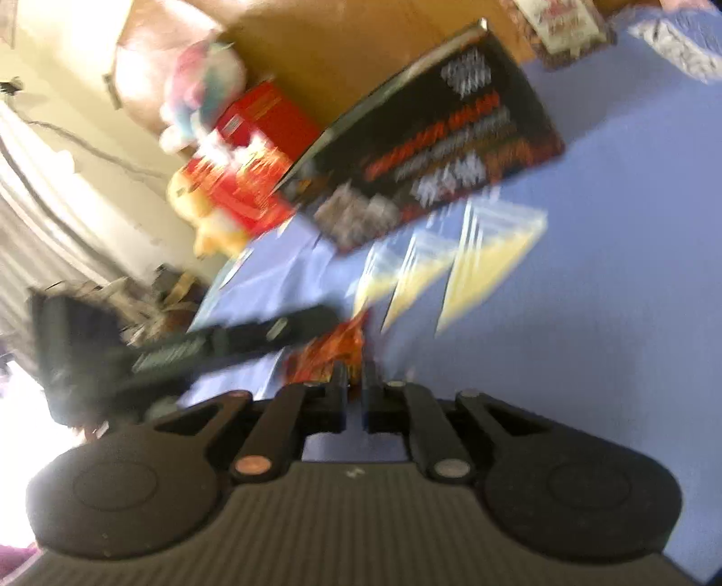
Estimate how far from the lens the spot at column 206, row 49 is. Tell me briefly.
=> Somewhere near 14.3 inches.
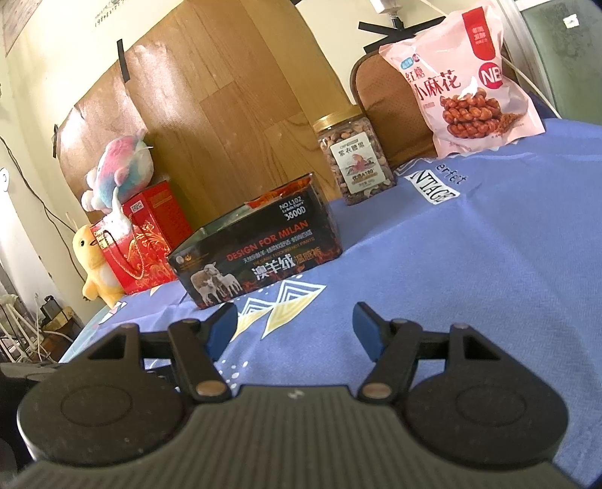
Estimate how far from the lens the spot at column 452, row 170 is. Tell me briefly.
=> Somewhere near 13.4 inches.
